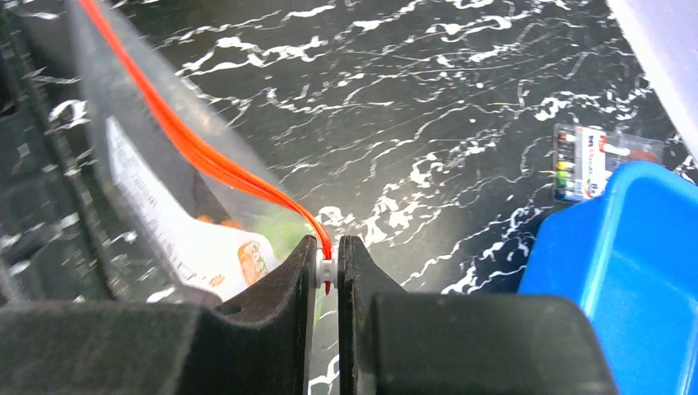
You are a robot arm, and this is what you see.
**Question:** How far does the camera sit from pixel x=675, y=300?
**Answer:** 44.1 centimeters or so.

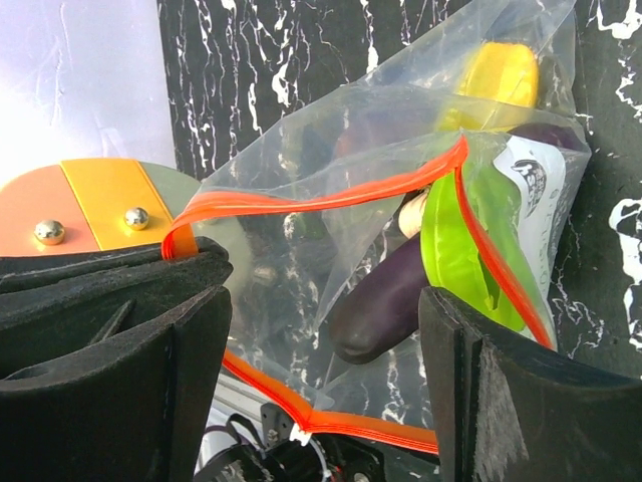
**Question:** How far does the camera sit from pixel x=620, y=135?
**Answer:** 24.5 centimeters or so.

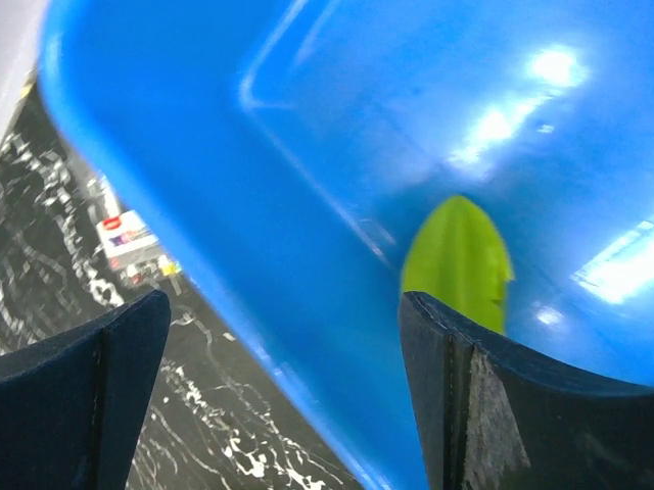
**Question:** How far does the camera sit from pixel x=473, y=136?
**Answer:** 26.0 centimeters or so.

